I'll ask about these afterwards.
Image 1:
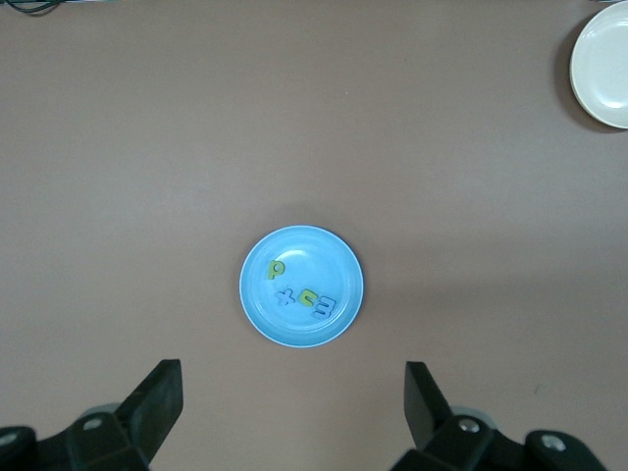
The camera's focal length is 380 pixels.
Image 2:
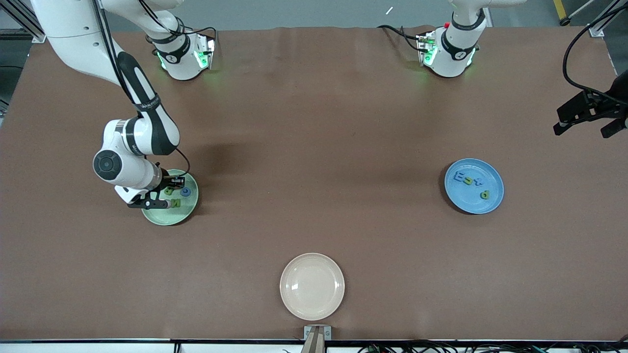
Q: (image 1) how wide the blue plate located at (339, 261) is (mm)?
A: Somewhere near 199 mm.
